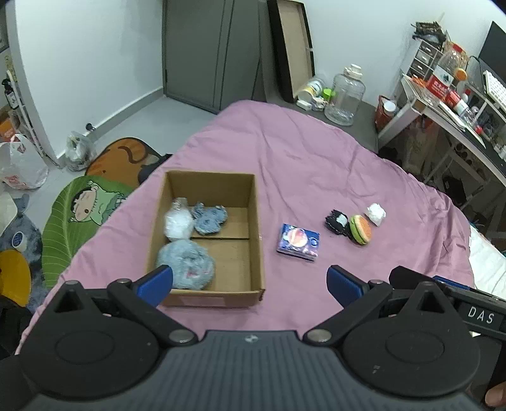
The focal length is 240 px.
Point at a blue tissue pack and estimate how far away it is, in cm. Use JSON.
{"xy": [296, 242], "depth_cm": 41.1}
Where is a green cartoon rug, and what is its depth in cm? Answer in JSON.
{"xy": [83, 206], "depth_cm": 90.0}
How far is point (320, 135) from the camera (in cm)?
63.1
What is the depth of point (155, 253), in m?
0.317
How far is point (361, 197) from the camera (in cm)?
52.9
